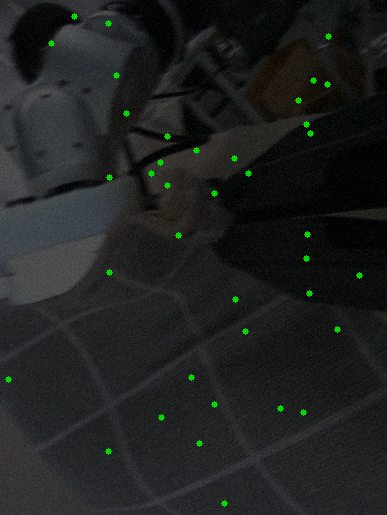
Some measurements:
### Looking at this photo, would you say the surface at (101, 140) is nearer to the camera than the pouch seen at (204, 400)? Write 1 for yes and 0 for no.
0

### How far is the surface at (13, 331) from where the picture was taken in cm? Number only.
14.8

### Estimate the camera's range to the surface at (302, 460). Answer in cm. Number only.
9.7

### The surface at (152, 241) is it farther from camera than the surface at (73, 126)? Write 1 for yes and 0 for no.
0

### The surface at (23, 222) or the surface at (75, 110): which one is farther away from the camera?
surface at (75, 110)

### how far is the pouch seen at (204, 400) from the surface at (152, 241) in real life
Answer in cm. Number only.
6.1

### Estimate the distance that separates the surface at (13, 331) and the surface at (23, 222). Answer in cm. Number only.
7.9

